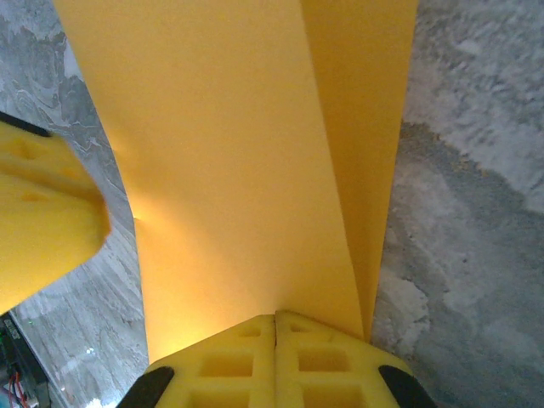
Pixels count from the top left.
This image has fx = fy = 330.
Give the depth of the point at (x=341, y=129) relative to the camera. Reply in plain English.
The distance from the camera to the point at (x=341, y=129) is 2.7 inches.
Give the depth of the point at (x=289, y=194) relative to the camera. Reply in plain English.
The distance from the camera to the point at (x=289, y=194) is 3.2 inches.
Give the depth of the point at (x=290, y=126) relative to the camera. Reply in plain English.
The distance from the camera to the point at (x=290, y=126) is 3.0 inches.
